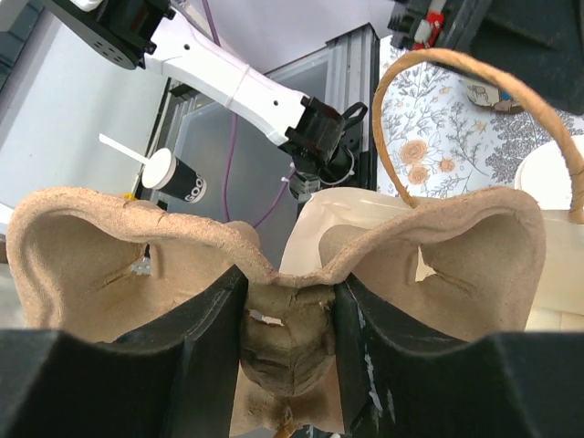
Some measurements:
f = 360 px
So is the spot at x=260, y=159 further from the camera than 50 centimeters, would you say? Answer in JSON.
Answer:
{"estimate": true}
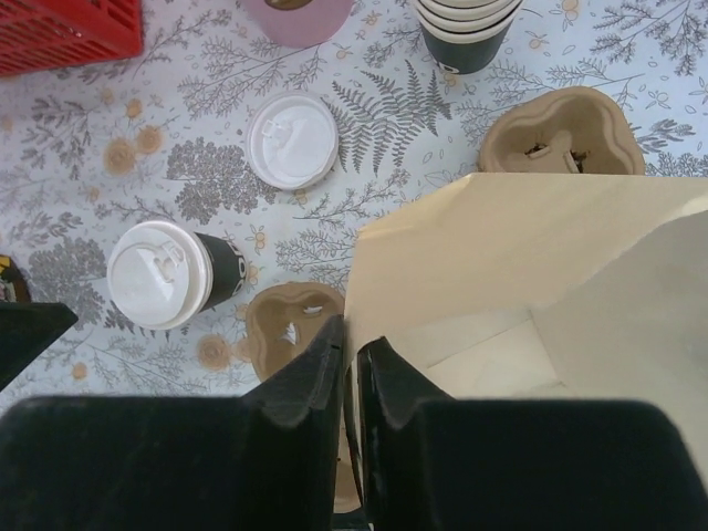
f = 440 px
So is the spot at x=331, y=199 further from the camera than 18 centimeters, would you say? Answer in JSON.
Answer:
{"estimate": true}
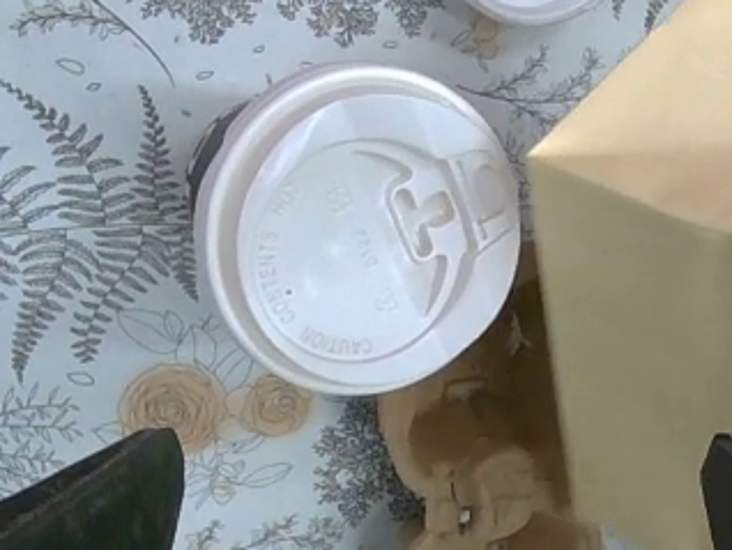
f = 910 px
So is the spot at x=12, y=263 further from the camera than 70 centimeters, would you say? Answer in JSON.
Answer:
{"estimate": false}
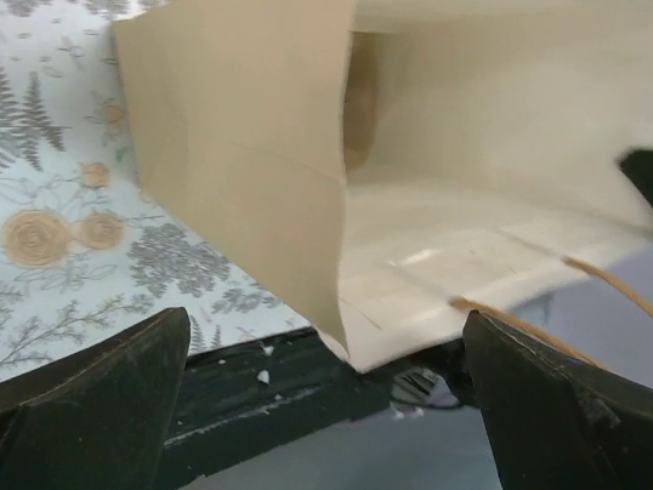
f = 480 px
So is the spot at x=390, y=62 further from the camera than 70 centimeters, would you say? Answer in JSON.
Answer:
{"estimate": false}
